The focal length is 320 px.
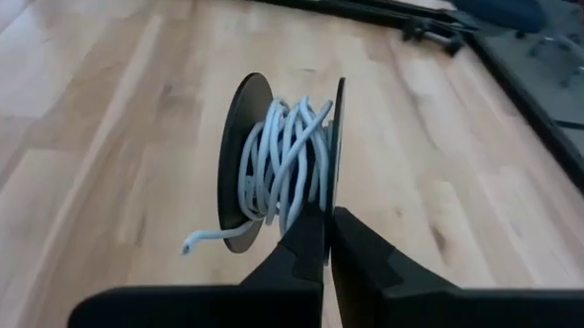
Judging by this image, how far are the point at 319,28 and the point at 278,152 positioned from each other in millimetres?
443

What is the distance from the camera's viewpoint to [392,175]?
0.331m

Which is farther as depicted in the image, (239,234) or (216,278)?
(216,278)

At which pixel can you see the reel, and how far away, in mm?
(280, 162), 116 mm

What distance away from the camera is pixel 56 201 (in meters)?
0.242

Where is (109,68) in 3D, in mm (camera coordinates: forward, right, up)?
(346, -197, 103)

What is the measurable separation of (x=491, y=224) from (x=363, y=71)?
0.253 m

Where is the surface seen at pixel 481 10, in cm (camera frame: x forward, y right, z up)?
(166.3, 100.4, 81.3)

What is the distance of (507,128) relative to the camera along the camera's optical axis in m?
0.434

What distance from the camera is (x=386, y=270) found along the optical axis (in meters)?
0.064

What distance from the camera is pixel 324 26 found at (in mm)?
510

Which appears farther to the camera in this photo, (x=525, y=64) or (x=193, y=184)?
(x=525, y=64)

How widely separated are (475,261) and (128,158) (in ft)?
1.051

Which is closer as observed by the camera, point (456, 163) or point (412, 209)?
point (412, 209)

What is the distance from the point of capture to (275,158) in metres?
0.115

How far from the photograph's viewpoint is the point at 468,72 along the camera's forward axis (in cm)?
51.6

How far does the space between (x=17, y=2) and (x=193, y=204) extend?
1.169ft

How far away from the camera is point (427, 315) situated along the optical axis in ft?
0.141
